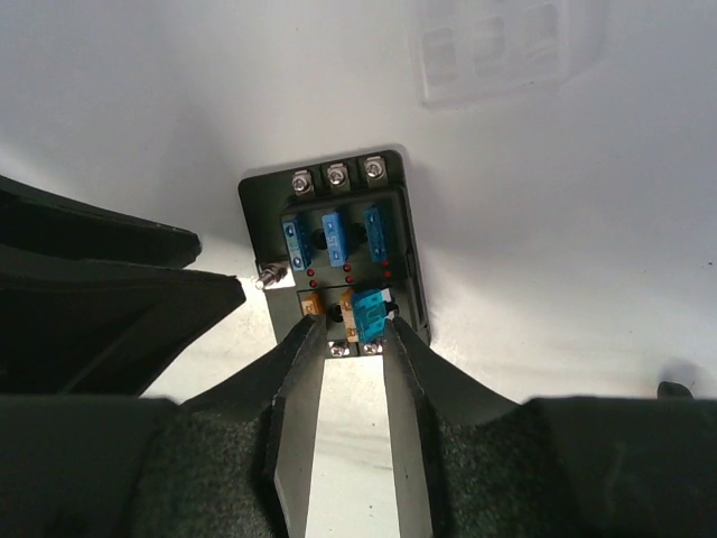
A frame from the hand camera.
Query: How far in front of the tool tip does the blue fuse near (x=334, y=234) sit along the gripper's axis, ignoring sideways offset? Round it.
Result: Approx. 3 cm.
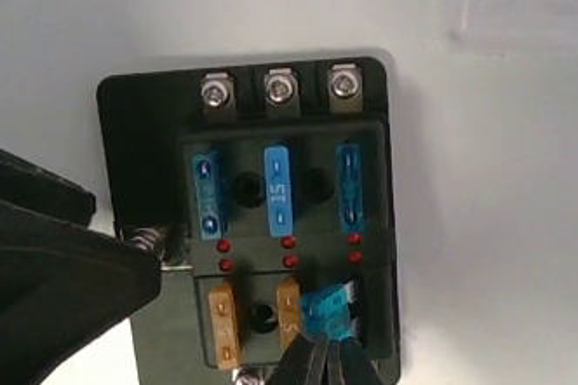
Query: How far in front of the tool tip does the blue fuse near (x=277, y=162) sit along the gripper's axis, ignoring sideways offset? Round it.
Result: Approx. 4 cm.
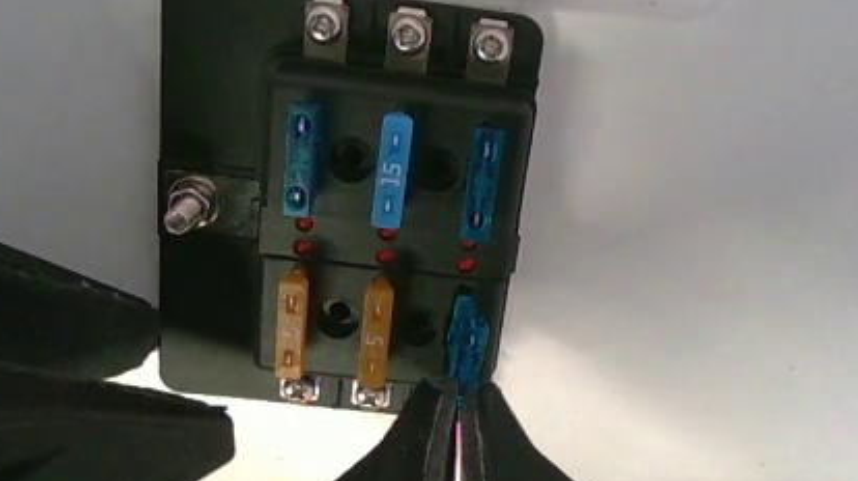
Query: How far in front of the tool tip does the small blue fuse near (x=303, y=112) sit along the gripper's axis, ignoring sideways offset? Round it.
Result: Approx. 4 cm.
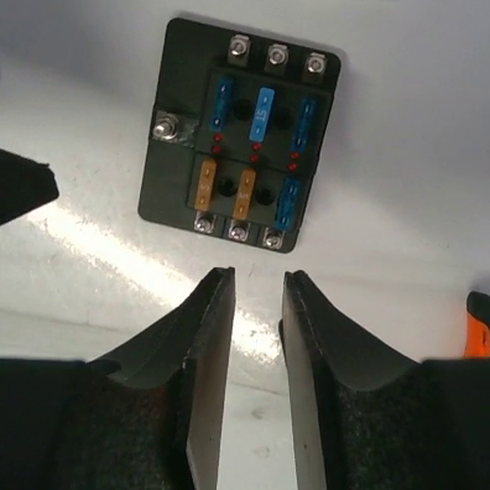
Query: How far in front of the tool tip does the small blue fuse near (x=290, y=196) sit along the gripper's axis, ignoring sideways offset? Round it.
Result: Approx. 5 cm.
